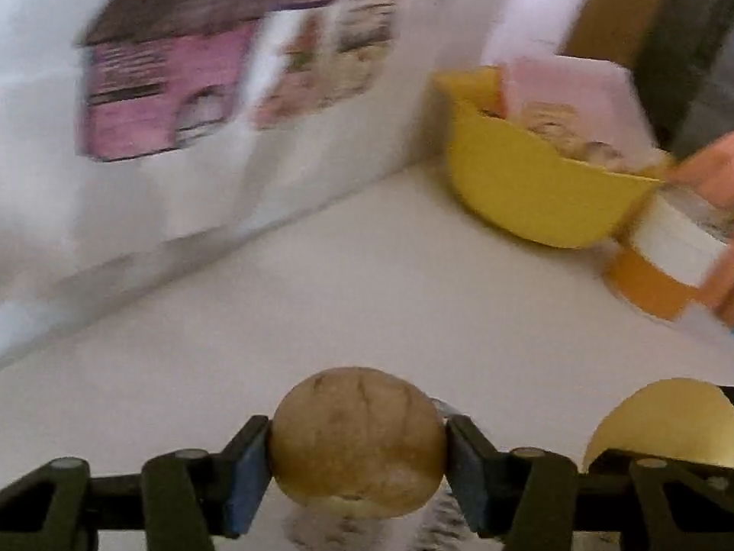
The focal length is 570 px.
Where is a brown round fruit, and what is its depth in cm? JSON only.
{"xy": [355, 439], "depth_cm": 13.0}
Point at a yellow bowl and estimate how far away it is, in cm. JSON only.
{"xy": [508, 174], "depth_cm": 40.7}
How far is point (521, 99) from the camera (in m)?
0.391
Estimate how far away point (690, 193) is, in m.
0.419
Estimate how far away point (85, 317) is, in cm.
21.9
